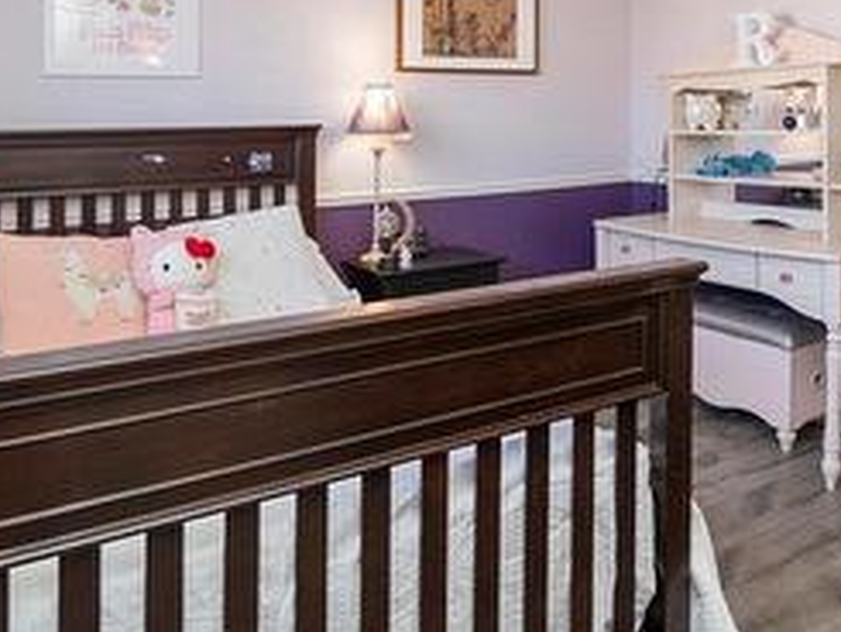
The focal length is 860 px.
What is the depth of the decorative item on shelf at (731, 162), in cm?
342.2
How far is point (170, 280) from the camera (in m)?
2.439
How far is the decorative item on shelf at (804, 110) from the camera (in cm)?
323.2
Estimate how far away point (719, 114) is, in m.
3.560
